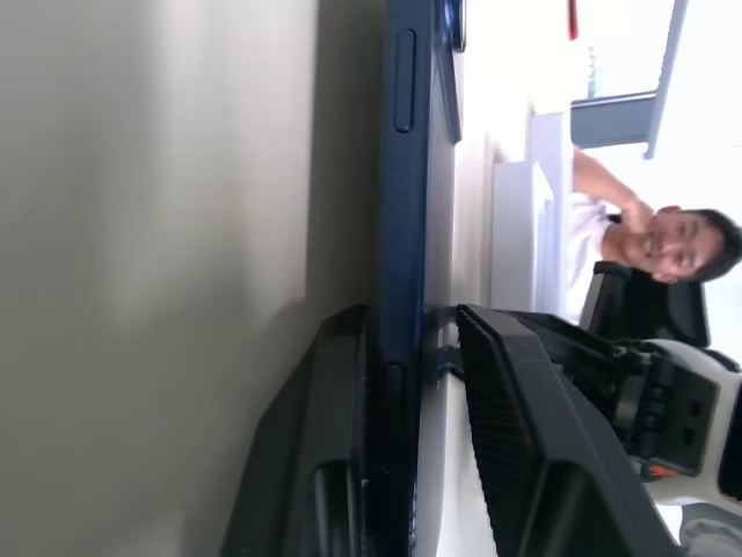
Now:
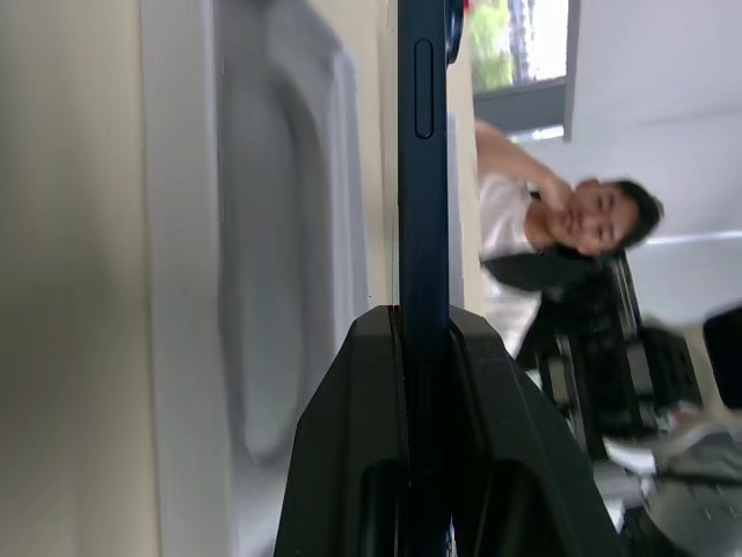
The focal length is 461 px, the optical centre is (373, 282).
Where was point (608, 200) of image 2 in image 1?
[691, 226]
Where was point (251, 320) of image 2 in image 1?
hidden
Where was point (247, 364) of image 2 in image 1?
hidden
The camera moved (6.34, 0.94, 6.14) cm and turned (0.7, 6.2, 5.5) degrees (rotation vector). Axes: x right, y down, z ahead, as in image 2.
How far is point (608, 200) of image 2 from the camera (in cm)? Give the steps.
Same point in image 1: (691, 226)
Lens distortion: small
Corrected for the turn = (691, 226) rotated by (-0.7, -6.2, -5.5) degrees = (616, 209)
Shift in y = 209 − 200 = 9 px, too small to triangulate
Depth by eye ≈ 98.1 cm
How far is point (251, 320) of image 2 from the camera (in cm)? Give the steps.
Same point in image 1: hidden, so can't triangulate
Depth by eye ≈ 13.7 cm
